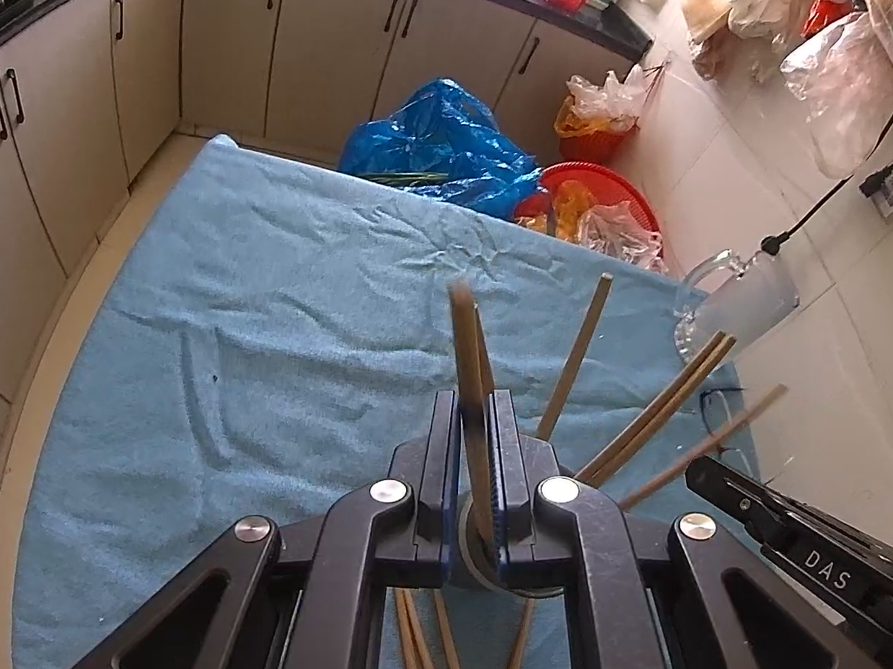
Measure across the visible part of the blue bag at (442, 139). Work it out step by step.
Physical size ≈ 29.0 cm
Opposite edges: (376, 120), (542, 168)
Apparent size = √((542 − 376)² + (168 − 120)²) = 173 px
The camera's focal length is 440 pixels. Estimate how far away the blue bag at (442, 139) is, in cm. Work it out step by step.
Depth = focal length × physical size / apparent size = 440 × 29.0 / 173 = 73.8 cm
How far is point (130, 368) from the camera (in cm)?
25.5
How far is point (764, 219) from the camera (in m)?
0.65
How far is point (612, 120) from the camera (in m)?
1.05
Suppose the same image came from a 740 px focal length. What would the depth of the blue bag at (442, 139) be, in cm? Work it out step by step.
Depth = focal length × physical size / apparent size = 740 × 29.0 / 173 = 124.0 cm
